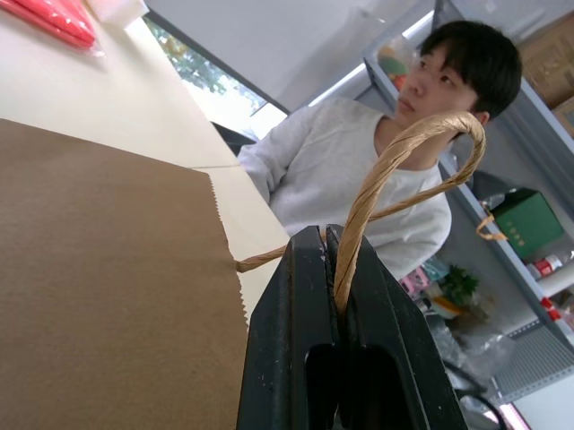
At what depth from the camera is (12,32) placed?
334 millimetres

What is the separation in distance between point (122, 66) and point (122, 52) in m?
0.042

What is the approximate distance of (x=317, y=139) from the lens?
831mm

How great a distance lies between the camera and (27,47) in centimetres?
34.0

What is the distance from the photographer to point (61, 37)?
384mm

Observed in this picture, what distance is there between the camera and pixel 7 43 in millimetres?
320

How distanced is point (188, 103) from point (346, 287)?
0.618 metres

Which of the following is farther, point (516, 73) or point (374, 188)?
point (516, 73)

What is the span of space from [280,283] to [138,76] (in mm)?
536

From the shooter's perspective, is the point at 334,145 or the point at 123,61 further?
the point at 334,145

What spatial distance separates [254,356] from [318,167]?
31.26 inches

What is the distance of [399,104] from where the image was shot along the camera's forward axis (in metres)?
0.725

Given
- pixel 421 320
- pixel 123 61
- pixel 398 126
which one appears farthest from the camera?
pixel 398 126

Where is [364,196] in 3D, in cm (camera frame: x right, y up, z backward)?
(1.5, 0.3, -7.0)

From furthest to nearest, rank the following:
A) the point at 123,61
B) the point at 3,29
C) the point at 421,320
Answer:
the point at 123,61 → the point at 3,29 → the point at 421,320

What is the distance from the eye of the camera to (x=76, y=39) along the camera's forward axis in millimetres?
398

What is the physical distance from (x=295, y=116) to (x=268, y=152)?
0.361 feet

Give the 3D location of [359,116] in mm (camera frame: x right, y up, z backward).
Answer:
(162, 223, -806)

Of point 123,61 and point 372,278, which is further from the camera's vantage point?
point 123,61

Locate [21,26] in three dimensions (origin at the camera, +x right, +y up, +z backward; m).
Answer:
(-0.267, 0.189, -0.350)

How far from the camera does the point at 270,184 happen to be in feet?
2.965

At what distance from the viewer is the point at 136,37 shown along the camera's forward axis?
1.928 ft

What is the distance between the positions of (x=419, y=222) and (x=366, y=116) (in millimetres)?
265
